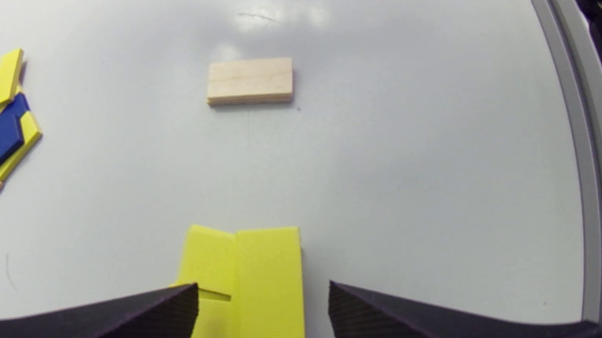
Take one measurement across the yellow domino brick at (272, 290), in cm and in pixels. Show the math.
True size ≈ 2.4 cm
Edge pixels: (232, 293), (302, 289)
Size in the image = √((302 - 232)² + (293 - 289)²) = 70 px
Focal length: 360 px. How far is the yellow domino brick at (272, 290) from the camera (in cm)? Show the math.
Distance from the camera = focal length · true size / size in the image = 360 · 2.4 / 70 = 12.3 cm
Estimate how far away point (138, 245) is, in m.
0.159
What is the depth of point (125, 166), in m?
0.168
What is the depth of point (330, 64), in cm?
16.2
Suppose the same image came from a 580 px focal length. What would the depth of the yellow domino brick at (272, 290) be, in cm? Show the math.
Distance from the camera = focal length · true size / size in the image = 580 · 2.4 / 70 = 19.9 cm
